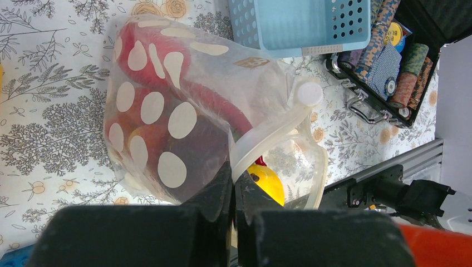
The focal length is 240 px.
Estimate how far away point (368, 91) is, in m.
0.47
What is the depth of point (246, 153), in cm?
11.4
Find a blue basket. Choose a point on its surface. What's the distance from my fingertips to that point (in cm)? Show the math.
Where the fingertips would meet: at (233, 166), depth ≈ 14.9 cm
Blue basket: at (297, 28), depth ≈ 40.8 cm
Forward = object depth - fingertip depth = 40.8 - 14.9 = 25.9 cm
Right of the fingertips ≈ 10.6 cm
Down from the fingertips ≈ -20.4 cm
Straight-line distance = √(forward² + right² + down²) = √(25.9² + 10.6² + (-20.4)²) = 34.6 cm
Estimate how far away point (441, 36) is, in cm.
54.3
